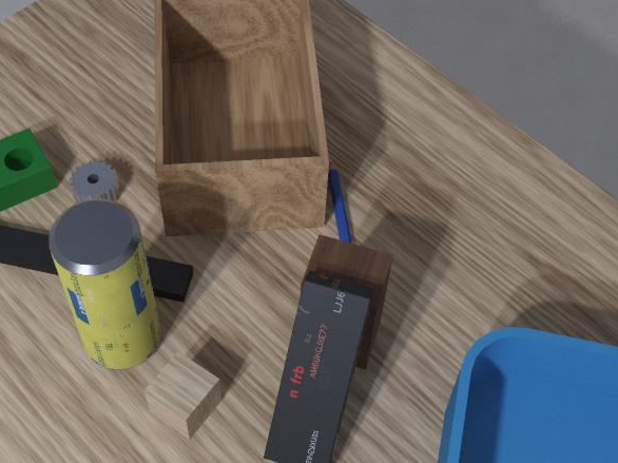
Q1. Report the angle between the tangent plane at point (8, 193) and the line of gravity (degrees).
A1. 0°.

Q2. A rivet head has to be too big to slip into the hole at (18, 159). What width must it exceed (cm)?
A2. 2 cm.

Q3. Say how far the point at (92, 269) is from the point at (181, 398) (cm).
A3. 11 cm.

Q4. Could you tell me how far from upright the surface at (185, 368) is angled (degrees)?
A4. 90°.

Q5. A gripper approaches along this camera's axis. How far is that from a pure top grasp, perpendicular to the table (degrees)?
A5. 33°.

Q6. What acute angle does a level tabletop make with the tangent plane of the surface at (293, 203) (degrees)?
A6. 90°.

